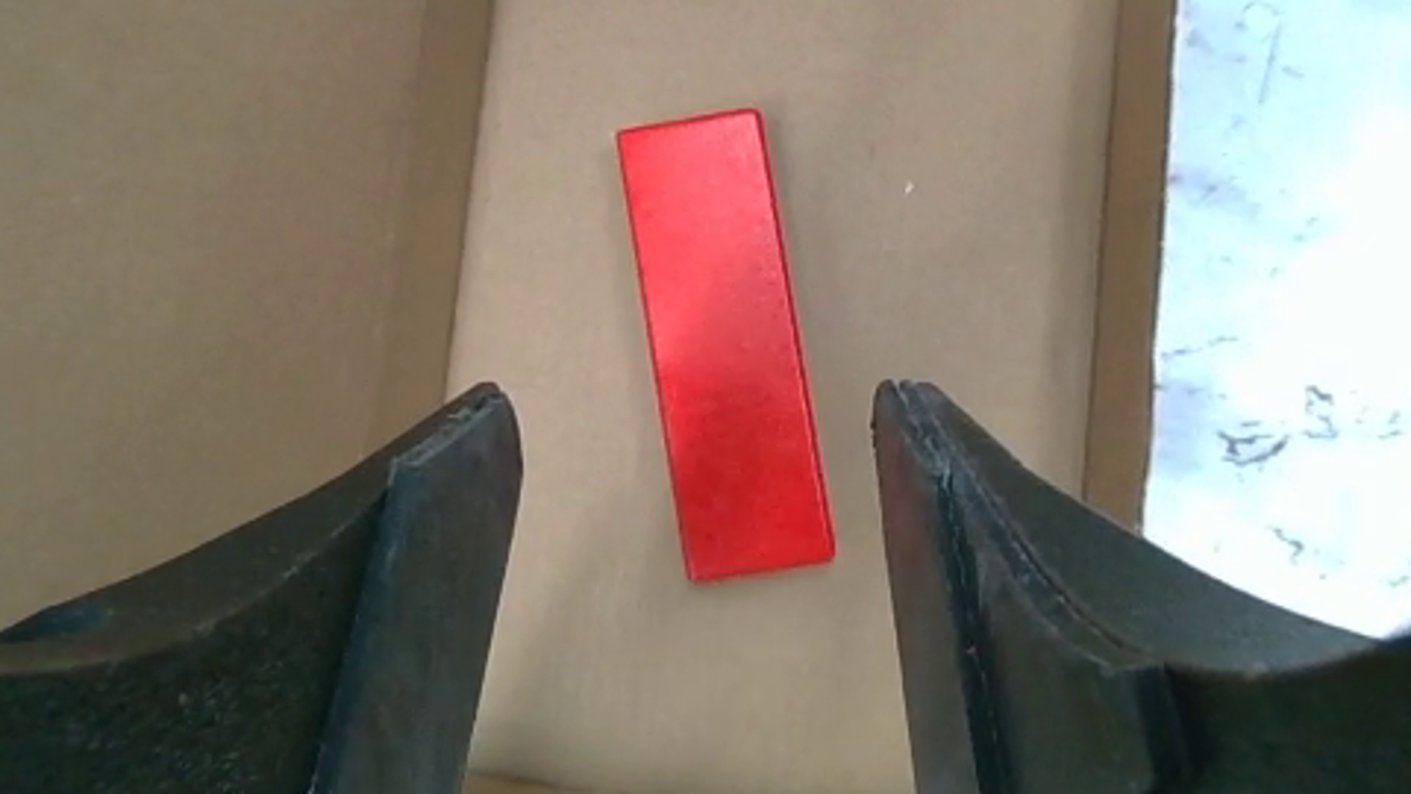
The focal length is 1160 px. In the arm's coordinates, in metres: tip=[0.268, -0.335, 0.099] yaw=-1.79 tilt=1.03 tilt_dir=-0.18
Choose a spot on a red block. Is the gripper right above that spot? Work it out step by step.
Red block: at (724, 339)
Spot straight below the gripper: (730, 418)
Gap right in the image ≈ -0.001 m
Gap up in the image ≈ 0.014 m
Image right, in the arm's axes = (cos(yaw), sin(yaw)) = (cos(-1.79), sin(-1.79)) = (-0.217, -0.976)
Image up, in the arm's axes = (-sin(yaw), cos(yaw)) = (0.976, -0.217)
Move = gap right × image right + gap up × image up = -0.001 × (-0.217, -0.976) + 0.014 × (0.976, -0.217) = (0.014, -0.002) m
Goal = tip + move = (0.268, -0.335) + (0.014, -0.002) = (0.282, -0.337) m
Length of the move = √(0.014² + (-0.002)²) = 0.014 m
Lined up (within 0.02 m)? 0.014 < 0.02, so yes
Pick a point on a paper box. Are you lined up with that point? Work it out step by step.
Paper box: at (977, 74)
Spot straight below the gripper: (730, 418)
Gap right in the image ≈ 0.049 m
Gap up in the image ≈ 0.068 m
Image right, in the arm's axes = (cos(yaw), sin(yaw)) = (cos(-1.79), sin(-1.79)) = (-0.217, -0.976)
Image up, in the arm's axes = (-sin(yaw), cos(yaw)) = (0.976, -0.217)
Move = gap right × image right + gap up × image up = 0.049 × (-0.217, -0.976) + 0.068 × (0.976, -0.217) = (0.056, -0.063) m
Goal = tip + move = (0.268, -0.335) + (0.056, -0.063) = (0.324, -0.398) m
Length of the move = √(0.056² + (-0.063)²) = 0.084 m
Lined up (within 0.02 m)? 0.084 ≥ 0.02, so no
